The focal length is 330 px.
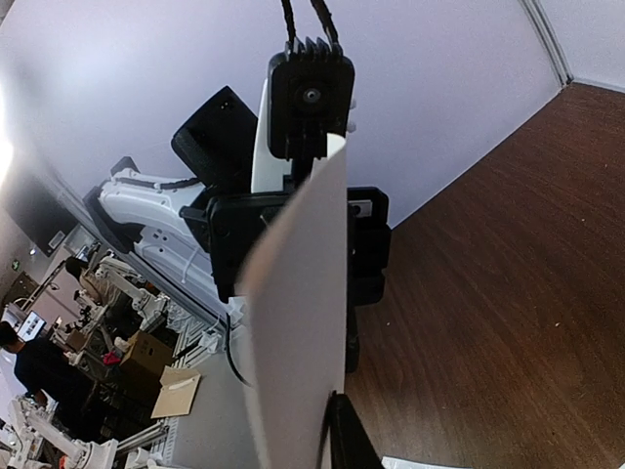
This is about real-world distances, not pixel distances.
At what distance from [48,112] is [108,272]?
862 mm

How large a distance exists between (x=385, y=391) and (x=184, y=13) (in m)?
0.68

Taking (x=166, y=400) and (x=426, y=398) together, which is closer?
(x=426, y=398)

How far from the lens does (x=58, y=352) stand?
2020 millimetres

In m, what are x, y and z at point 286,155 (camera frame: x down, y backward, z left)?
(-0.035, -0.150, 0.014)

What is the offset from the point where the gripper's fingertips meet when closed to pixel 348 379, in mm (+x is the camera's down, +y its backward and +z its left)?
(159, -358, -43)

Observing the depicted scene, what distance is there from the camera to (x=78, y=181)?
1.843ft

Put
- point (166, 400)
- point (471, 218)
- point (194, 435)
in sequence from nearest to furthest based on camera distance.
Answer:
1. point (471, 218)
2. point (194, 435)
3. point (166, 400)

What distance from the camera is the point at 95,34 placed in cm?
44.3

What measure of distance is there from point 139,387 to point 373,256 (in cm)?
330.6

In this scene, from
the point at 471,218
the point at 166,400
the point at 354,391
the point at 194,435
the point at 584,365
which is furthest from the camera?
the point at 166,400

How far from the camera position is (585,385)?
8.74 inches

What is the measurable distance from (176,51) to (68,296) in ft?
12.78

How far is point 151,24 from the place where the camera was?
458 mm

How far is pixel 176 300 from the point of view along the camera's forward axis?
721 mm

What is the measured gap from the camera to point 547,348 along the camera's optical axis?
10.99 inches

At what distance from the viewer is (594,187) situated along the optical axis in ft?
1.14

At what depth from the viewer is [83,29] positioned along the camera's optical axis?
432mm

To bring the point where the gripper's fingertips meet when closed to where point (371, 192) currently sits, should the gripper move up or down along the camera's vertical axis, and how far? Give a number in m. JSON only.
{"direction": "up", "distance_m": 0.077}

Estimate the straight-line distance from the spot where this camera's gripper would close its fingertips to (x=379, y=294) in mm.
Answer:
112

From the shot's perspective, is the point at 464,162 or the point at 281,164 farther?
the point at 464,162

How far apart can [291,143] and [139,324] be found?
360.8 centimetres

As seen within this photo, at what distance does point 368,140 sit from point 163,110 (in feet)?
1.27

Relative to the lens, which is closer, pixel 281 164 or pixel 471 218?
pixel 281 164

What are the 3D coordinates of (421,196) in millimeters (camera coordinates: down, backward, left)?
(-74, -667, -217)

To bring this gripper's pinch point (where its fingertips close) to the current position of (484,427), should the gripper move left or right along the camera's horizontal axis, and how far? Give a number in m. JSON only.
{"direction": "right", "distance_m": 0.171}

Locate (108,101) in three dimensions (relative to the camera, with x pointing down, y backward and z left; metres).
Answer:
(-0.248, -0.506, 0.393)
